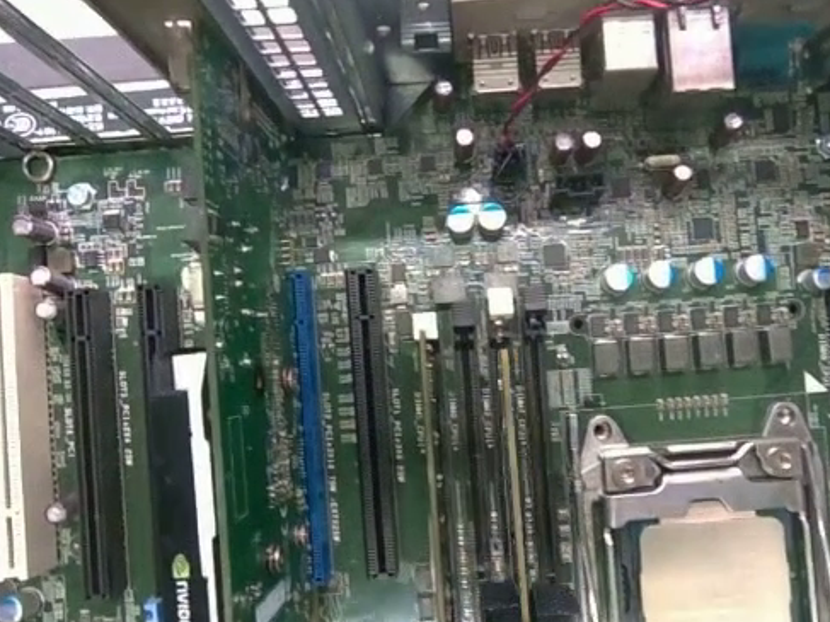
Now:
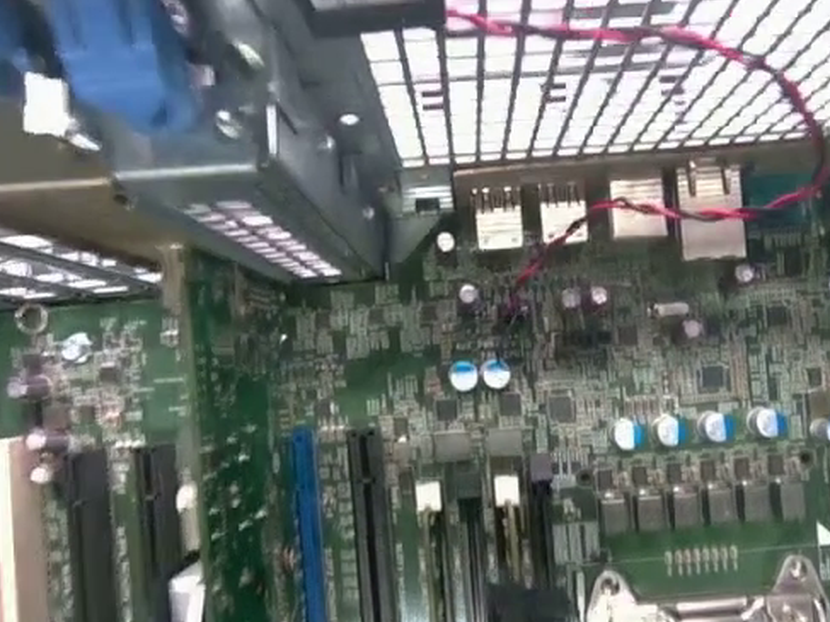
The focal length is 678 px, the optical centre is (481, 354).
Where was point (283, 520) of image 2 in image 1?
[283, 341]
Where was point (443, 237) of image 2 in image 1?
[442, 86]
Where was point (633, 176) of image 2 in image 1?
[624, 12]
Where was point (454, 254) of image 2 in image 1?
[452, 104]
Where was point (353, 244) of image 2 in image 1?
[356, 65]
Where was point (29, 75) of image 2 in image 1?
out of view
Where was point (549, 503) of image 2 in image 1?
[543, 349]
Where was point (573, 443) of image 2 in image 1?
[567, 291]
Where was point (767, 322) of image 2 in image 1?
[756, 177]
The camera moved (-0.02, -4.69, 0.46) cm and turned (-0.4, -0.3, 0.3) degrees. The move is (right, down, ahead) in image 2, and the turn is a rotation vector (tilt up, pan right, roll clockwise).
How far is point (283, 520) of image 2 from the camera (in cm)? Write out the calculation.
Match in image 1: (283, 341)
Lens distortion: small
With the camera's turn undone = (283, 341) rotated by (0.4, 0.3, -0.3) degrees = (287, 337)
Parallax in y = 337 - 520 = -183 px
Pixels from centre = 337 - 354 = -17 px
Depth = (focal length * move down - pixels from centre * move ahead) / parallax = (678 * (-4.69) - (-17) * 0.46) / (-183) = (-3179.82 - (-7.82)) / (-183) = -3172 / (-183) = 17.3 cm
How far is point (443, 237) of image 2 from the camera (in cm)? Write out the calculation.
Match in image 1: (442, 86)
Lens distortion: small
With the camera's turn undone = (442, 86) rotated by (0.4, 0.3, -0.3) degrees = (444, 81)
Parallax in y = 81 - 237 = -156 px
Pixels from centre = 81 - 354 = -273 px
Depth = (focal length * move down - pixels from centre * move ahead) / parallax = (678 * (-4.69) - (-273) * 0.46) / (-156) = (-3179.82 - (-125.58)) / (-156) = -3054.24 / (-156) = 19.6 cm
